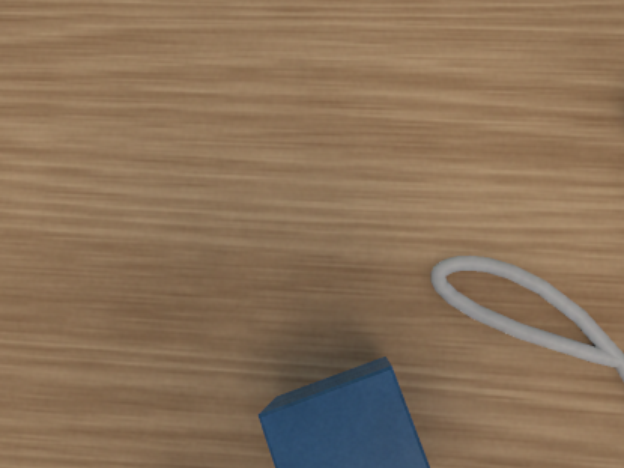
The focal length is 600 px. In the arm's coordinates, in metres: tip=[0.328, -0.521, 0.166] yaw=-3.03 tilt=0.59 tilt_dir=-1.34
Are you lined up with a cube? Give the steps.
Cube: pixel (348, 438)
Spot straight below the gripper: (339, 347)
Gap right in the picture: about 0.003 m
Gap up in the picture: about -0.026 m
Picture right, in the arm's axes = (cos(yaw), sin(yaw)) = (cos(-3.03), sin(-3.03)) = (-0.994, -0.111)
Picture up, in the arm's axes = (-sin(yaw), cos(yaw)) = (0.111, -0.994)
Move = gap right * picture right + gap up * picture up = 0.003 * (-0.994, -0.111) + (-0.026) * (0.111, -0.994) = (-0.006, 0.026) m
New position = tip + move = (0.328, -0.521) + (-0.006, 0.026) = (0.322, -0.495) m
Distance to move = sqrt((-0.006)^2 + 0.026^2) = 0.027 m
Lined up (within 0.02 m)? 0.027 >= 0.02, so no
